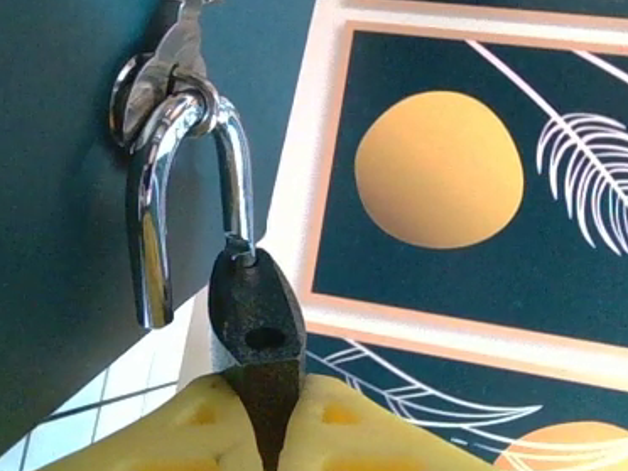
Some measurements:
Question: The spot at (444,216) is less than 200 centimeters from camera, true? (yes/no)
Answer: yes

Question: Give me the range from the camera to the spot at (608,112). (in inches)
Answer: about 28.7 inches

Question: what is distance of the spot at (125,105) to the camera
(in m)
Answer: about 0.105 meters

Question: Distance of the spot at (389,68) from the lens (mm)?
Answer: about 761 millimeters

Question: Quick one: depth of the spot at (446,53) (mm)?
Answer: about 756 millimeters

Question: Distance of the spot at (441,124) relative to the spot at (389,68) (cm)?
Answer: about 8.8 centimeters

